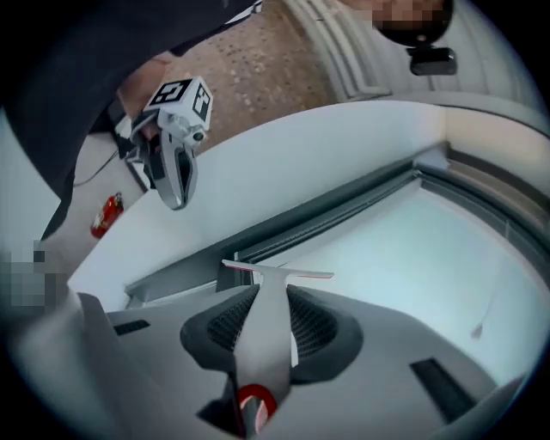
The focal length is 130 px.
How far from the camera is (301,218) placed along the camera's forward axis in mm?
380

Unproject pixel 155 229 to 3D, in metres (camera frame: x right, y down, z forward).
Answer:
(-0.388, 0.028, 0.338)

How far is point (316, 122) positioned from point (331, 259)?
15.01 inches

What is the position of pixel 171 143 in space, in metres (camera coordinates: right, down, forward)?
(-0.140, -0.105, 0.133)

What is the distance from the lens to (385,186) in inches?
13.91

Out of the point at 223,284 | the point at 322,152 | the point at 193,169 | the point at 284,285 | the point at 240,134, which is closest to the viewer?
the point at 284,285

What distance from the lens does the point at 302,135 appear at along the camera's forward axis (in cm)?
30.6

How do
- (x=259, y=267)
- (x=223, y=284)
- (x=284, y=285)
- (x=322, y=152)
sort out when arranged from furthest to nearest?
(x=322, y=152)
(x=223, y=284)
(x=259, y=267)
(x=284, y=285)

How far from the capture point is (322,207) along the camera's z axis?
37.8 cm

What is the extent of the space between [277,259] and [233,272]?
128mm

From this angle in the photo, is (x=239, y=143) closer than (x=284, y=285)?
No

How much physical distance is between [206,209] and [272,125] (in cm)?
29.0

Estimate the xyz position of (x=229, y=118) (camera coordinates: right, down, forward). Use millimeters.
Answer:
(-442, -1008, 1030)

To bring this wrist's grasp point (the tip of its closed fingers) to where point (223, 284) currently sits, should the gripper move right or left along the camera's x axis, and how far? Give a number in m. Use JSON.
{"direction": "left", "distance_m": 0.125}

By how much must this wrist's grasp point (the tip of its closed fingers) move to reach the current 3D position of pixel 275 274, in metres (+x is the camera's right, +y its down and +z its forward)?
(0.008, 0.001, 0.019)

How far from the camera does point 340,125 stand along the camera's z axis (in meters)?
0.31

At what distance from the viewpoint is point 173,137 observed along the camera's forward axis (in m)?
0.14

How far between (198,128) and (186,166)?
0.06 meters

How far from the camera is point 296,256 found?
37.9cm

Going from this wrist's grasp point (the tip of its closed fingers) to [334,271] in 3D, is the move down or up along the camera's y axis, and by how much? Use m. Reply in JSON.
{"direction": "down", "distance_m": 0.078}

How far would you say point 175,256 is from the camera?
1.320 ft

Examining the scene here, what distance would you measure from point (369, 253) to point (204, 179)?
1.584ft

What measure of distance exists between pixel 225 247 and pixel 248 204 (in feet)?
0.49

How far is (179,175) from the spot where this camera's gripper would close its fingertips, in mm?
173

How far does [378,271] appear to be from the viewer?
0.25m

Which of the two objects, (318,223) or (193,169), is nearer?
(193,169)

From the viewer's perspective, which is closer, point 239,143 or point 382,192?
point 239,143
